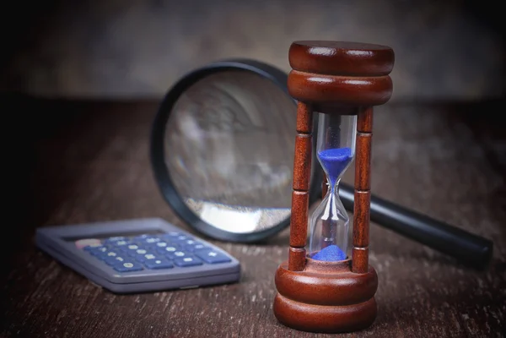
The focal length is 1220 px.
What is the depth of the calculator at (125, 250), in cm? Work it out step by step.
Opposite edges: (35, 232), (239, 277)
Actual size ≈ 10.4 cm
Size in pixels = √((239 - 35)² + (277 - 232)²) = 209 px
Depth = focal length · actual size / size in pixels = 1220 · 10.4 / 209 = 60.7 cm
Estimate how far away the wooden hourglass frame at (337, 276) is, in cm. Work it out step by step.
Opposite edges: (342, 41), (324, 332)
Actual size ≈ 13.0 cm
Size in pixels = √((342 - 324)² + (332 - 41)²) = 292 px
Depth = focal length · actual size / size in pixels = 1220 · 13.0 / 292 = 54.3 cm
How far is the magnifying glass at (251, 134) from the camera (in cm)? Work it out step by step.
Opposite edges: (225, 59), (481, 267)
Actual size ≈ 18.5 cm
Size in pixels = √((481 - 225)² + (267 - 59)²) = 330 px
Depth = focal length · actual size / size in pixels = 1220 · 18.5 / 330 = 68.4 cm
